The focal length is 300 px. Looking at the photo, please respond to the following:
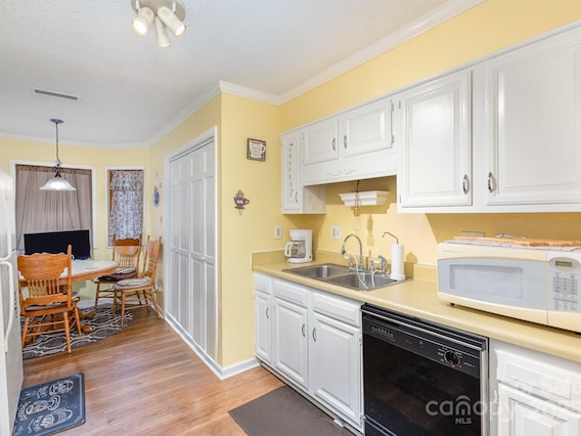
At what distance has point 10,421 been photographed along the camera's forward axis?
5.79 feet

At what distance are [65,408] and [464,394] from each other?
2558 millimetres

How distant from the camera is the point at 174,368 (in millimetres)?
2691

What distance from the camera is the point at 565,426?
41.9 inches

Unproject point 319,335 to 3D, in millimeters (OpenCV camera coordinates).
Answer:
(193, 791, 2031)

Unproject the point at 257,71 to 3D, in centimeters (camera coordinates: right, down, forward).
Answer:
(-27, -119, 241)

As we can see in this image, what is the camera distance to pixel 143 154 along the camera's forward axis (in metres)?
4.71

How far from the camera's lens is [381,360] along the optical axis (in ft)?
5.39

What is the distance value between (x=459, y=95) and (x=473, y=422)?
1.52 metres

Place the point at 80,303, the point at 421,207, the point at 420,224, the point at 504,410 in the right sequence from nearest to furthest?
the point at 504,410 → the point at 421,207 → the point at 420,224 → the point at 80,303

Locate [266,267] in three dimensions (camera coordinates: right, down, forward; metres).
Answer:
(-0.22, 0.43, 2.62)

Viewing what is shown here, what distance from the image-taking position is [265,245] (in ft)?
9.24

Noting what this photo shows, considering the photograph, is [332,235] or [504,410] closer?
[504,410]

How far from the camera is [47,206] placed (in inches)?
167

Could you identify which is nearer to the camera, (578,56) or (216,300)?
(578,56)

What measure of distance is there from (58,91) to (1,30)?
97 cm

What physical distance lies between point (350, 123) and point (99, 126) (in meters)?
3.31

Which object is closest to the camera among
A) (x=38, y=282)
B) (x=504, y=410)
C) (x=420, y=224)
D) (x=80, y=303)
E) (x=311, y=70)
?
(x=504, y=410)

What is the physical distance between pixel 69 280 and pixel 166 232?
1.21m

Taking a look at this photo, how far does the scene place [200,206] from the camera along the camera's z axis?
9.66ft

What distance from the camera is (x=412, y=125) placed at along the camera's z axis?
1780 millimetres

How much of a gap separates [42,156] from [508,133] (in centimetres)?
544

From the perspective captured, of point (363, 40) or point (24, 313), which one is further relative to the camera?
point (24, 313)
